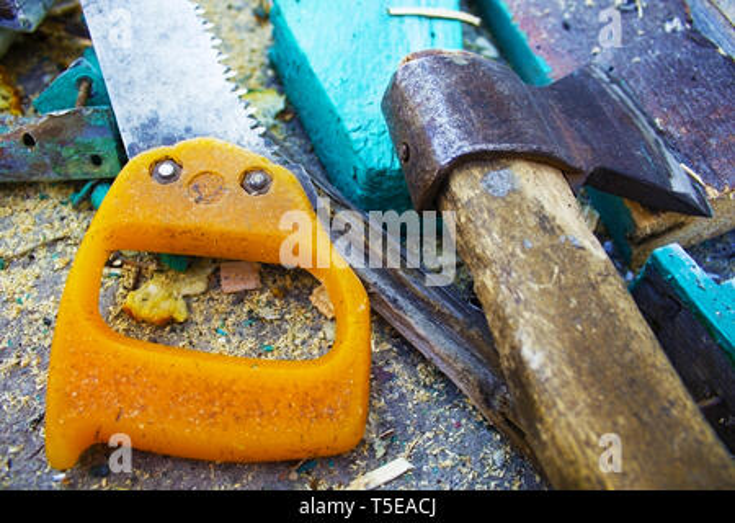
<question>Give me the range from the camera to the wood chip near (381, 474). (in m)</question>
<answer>0.371 m</answer>
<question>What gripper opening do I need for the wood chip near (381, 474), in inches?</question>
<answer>0.2 in</answer>
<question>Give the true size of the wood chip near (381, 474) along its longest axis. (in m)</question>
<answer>0.025 m</answer>
